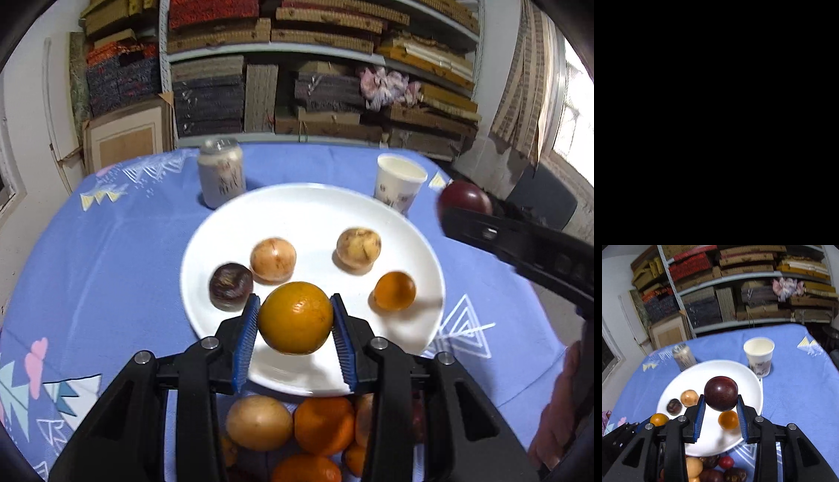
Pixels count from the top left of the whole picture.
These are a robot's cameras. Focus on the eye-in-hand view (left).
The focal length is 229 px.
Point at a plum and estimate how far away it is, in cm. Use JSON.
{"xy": [465, 198], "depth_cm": 10.8}
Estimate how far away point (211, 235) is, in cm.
23.4
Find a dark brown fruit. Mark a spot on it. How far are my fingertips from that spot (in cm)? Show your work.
Where the fingertips would meet: at (292, 303), depth ≈ 13.1 cm
Dark brown fruit: at (231, 286), depth ≈ 18.7 cm
Forward = object depth − fingertip depth = 18.7 − 13.1 = 5.6 cm
Right of the fingertips ≈ -5.2 cm
Down from the fingertips ≈ 0.1 cm
Distance = √(forward² + right² + down²) = √(5.6² + (-5.2)² + 0.1²) = 7.6 cm
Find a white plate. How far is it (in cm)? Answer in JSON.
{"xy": [319, 211], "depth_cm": 29.6}
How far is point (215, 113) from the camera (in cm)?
104.6
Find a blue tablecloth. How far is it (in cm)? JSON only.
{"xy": [111, 260], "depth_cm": 23.2}
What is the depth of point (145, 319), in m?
0.185
